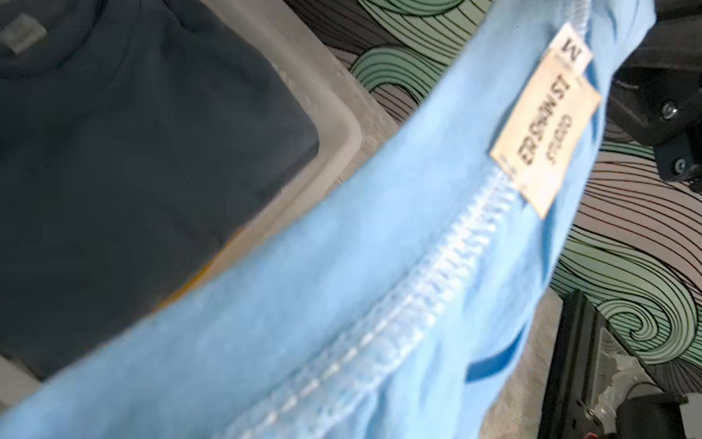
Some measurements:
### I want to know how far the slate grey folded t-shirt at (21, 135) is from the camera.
32 centimeters

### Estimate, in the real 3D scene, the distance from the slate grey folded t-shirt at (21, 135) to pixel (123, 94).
8 centimeters

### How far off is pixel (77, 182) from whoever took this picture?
33 centimeters

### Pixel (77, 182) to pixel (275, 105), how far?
18 centimeters

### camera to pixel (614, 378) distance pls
65 centimeters

